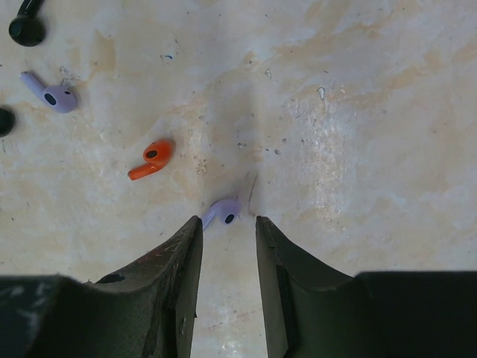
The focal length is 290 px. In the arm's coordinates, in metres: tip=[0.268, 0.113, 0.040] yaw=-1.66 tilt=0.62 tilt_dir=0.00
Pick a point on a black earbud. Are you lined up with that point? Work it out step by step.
Black earbud: pixel (7, 118)
Where the gripper would land if lowered vertically: (234, 205)
Error right in the picture: about -0.128 m
Error up in the picture: about 0.049 m
Picture right, in the arm's axes = (cos(yaw), sin(yaw)) = (cos(-1.66), sin(-1.66)) = (-0.089, -0.996)
Picture up, in the arm's axes = (-sin(yaw), cos(yaw)) = (0.996, -0.089)
Move = error right * picture right + error up * picture up = -0.128 * (-0.089, -0.996) + 0.049 * (0.996, -0.089) = (0.060, 0.123) m
Goal = tip + move = (0.268, 0.113) + (0.060, 0.123) = (0.328, 0.236) m
Length of the move = sqrt(0.060^2 + 0.123^2) = 0.137 m
Lined up (within 0.02 m)? 0.137 >= 0.02, so no
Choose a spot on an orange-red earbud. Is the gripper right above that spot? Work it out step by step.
Orange-red earbud: pixel (158, 154)
Where the gripper would land if lowered vertically: (234, 205)
Error right in the picture: about -0.040 m
Error up in the picture: about 0.031 m
Picture right, in the arm's axes = (cos(yaw), sin(yaw)) = (cos(-1.66), sin(-1.66)) = (-0.089, -0.996)
Picture up, in the arm's axes = (-sin(yaw), cos(yaw)) = (0.996, -0.089)
Move = error right * picture right + error up * picture up = -0.040 * (-0.089, -0.996) + 0.031 * (0.996, -0.089) = (0.034, 0.037) m
Goal = tip + move = (0.268, 0.113) + (0.034, 0.037) = (0.302, 0.150) m
Length of the move = sqrt(0.034^2 + 0.037^2) = 0.050 m
Lined up (within 0.02 m)? 0.050 >= 0.02, so no
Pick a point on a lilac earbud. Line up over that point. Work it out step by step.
Lilac earbud: pixel (57, 97)
Where the gripper would land if lowered vertically: (234, 205)
Error right in the picture: about -0.091 m
Error up in the picture: about 0.060 m
Picture right, in the arm's axes = (cos(yaw), sin(yaw)) = (cos(-1.66), sin(-1.66)) = (-0.089, -0.996)
Picture up, in the arm's axes = (-sin(yaw), cos(yaw)) = (0.996, -0.089)
Move = error right * picture right + error up * picture up = -0.091 * (-0.089, -0.996) + 0.060 * (0.996, -0.089) = (0.068, 0.085) m
Goal = tip + move = (0.268, 0.113) + (0.068, 0.085) = (0.336, 0.198) m
Length of the move = sqrt(0.068^2 + 0.085^2) = 0.109 m
Lined up already (within 0.02 m)? 0.109 >= 0.02, so no
